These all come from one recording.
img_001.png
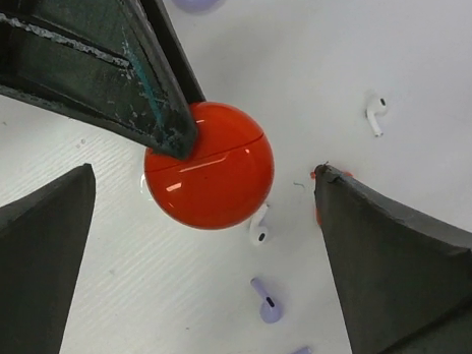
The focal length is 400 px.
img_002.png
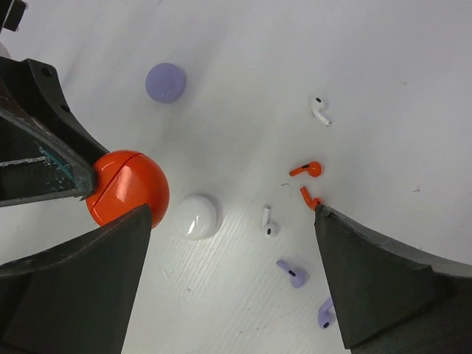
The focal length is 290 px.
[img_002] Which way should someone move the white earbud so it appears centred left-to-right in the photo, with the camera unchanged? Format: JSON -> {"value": "left"}
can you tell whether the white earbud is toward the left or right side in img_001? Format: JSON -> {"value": "right"}
